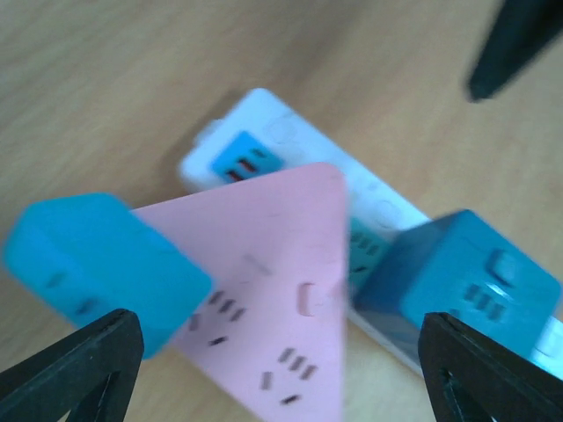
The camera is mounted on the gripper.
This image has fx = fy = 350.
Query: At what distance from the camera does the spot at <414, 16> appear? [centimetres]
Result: about 29.9 centimeters
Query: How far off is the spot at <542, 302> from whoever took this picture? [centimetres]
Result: about 14.7 centimeters
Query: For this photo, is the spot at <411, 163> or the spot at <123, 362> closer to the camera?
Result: the spot at <123, 362>
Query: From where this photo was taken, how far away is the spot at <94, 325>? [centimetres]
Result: about 7.9 centimeters
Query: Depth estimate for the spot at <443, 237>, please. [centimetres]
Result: about 14.9 centimeters
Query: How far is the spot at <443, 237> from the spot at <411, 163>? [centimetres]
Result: about 12.4 centimeters
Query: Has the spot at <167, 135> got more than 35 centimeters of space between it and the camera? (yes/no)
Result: no
